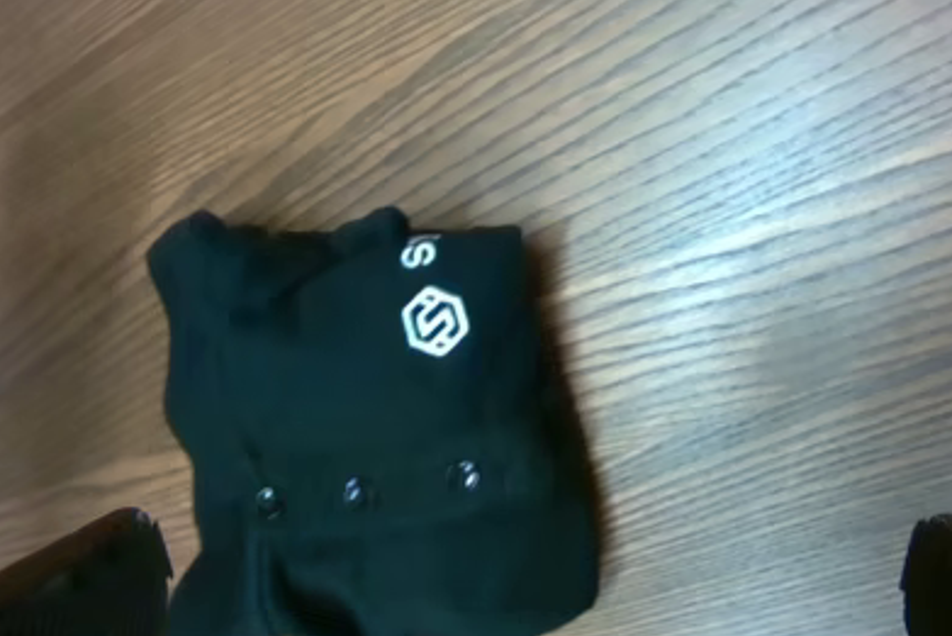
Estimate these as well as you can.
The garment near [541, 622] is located 23 centimetres from the end effector's fingertips.
